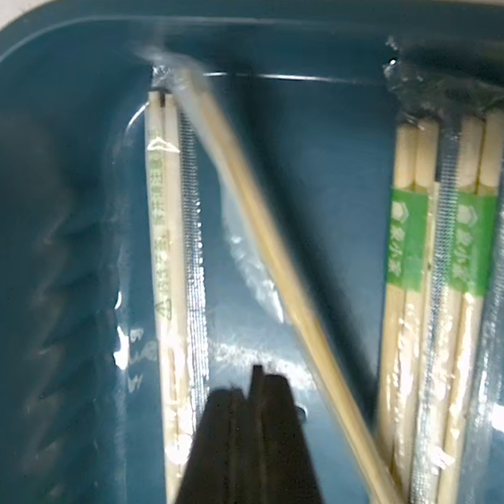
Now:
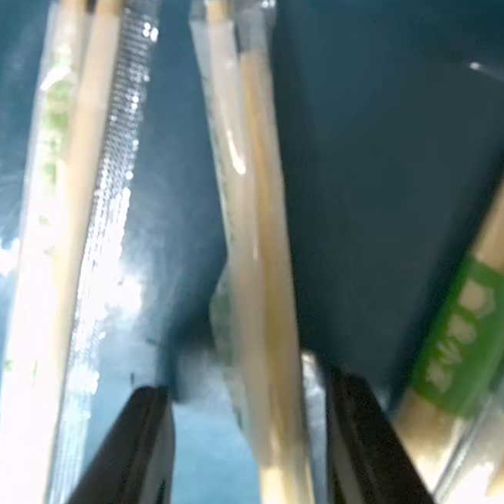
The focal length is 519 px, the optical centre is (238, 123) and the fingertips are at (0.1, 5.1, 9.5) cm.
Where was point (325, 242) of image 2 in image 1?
[312, 211]
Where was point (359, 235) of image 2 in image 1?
[330, 202]
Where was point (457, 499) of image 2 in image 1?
[441, 353]
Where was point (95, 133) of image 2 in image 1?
[176, 165]
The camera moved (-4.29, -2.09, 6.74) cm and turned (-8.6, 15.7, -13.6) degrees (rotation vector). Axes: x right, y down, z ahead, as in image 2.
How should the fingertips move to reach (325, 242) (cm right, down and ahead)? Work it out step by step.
In image 1: (312, 211)
Lens distortion: small
With the camera's turn undone = (312, 211) rotated by (8.6, -15.7, 13.6) degrees = (157, 131)
Disparity in x = 157 − 325 = -168 px
Pixels from centre = 157 − 238 = -81 px
Depth = (focal length × move right − pixels from centre × move ahead) ÷ disparity = (519 × (-4.29) − (-81) × 6.74) ÷ (-168) = (-2226.51 − (-545.94)) ÷ (-168) = -1680.57 ÷ (-168) = 10.0 cm
Right of the camera ≈ 1.7 cm
Down from the camera ≈ 2.1 cm
Offset = (right, down, depth) − fingertips = (1.7, 2.1, 10.0) − (0.1, 5.1, 9.5) = (1.6, -3.0, 0.5) cm
Between the fingers? no
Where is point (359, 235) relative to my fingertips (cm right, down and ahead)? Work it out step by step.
In image 1: (330, 202)
Lens distortion: small
With the camera's turn undone = (330, 202) rotated by (8.6, -15.7, 13.6) degrees = (176, 126)
Disparity in x = 176 − 359 = -183 px
Pixels from centre = 176 − 238 = -62 px
Depth = (focal length × move right − pixels from centre × move ahead) ÷ disparity = (519 × (-4.29) − (-62) × 6.74) ÷ (-183) = (-2226.51 − (-417.88)) ÷ (-183) = -1808.63 ÷ (-183) = 9.9 cm
Right of the camera = (x − centre x) × depth ÷ focal length = (359 − 238) × 9.9 ÷ 519 = 2.3 cm
Down from the camera = (y − centre y) × depth ÷ focal length = (235 − 123) × 9.9 ÷ 519 = 2.1 cm
Offset = (right, down, depth) − fingertips = (2.3, 2.1, 9.9) − (0.1, 5.1, 9.5) = (2.2, -3.0, 0.4) cm
Between the fingers? no
